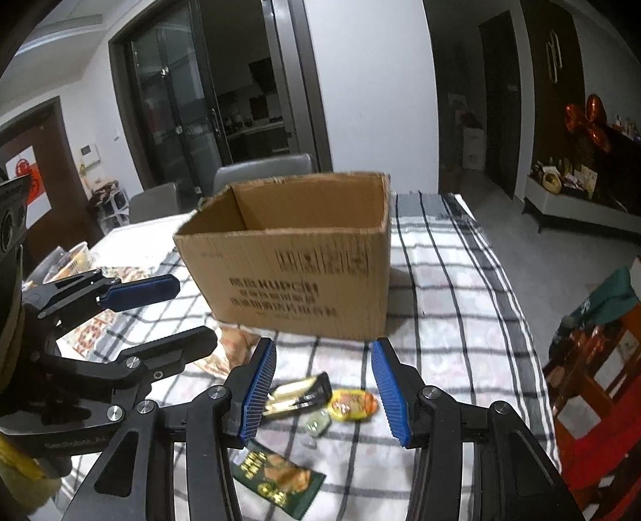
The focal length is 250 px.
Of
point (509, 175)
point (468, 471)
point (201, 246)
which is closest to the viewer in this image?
point (468, 471)

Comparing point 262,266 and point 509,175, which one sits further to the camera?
point 509,175

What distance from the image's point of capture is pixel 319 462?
0.584ft

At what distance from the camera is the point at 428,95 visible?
39.65 inches

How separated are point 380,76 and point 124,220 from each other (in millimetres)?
2179

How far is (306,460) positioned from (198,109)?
1.884 metres

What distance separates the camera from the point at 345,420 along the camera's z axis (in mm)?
211

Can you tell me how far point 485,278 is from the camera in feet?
1.072

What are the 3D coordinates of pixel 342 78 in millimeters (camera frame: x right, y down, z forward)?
(109, -927, 1052)

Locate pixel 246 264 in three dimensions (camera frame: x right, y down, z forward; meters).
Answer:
(-0.074, 0.004, 0.246)

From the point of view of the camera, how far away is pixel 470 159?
2.735 m

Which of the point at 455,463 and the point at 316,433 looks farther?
the point at 316,433

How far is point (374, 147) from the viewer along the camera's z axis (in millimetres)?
1259

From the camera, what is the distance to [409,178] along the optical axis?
1320 millimetres

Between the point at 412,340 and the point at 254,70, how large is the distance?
396.2cm

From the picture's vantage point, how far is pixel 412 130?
3.768 ft

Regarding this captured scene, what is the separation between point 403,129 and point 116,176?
2.318m

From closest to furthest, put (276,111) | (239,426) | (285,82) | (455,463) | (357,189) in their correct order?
(455,463) → (239,426) → (357,189) → (285,82) → (276,111)

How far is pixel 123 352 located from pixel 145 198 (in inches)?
41.69

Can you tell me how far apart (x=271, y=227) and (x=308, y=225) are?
0.200 ft

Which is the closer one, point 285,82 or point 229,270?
point 229,270

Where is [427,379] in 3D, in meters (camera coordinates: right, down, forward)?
(0.113, 0.124, 0.228)

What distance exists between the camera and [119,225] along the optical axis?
171.7 centimetres
